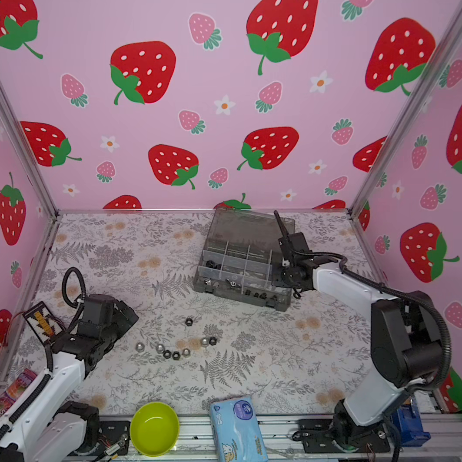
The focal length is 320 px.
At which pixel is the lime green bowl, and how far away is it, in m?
(154, 427), 0.760 m
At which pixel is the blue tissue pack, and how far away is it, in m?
(237, 435), 0.702 m
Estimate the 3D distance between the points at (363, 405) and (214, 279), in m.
0.53
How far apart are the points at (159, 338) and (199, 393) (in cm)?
18.7
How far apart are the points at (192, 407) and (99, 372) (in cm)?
26.6
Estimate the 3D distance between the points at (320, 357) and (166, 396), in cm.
43.9
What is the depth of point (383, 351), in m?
0.50
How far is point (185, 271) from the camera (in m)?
1.06
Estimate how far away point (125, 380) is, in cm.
84.3
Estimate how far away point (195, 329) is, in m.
0.93
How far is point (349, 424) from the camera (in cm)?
65.8
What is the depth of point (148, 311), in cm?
97.1
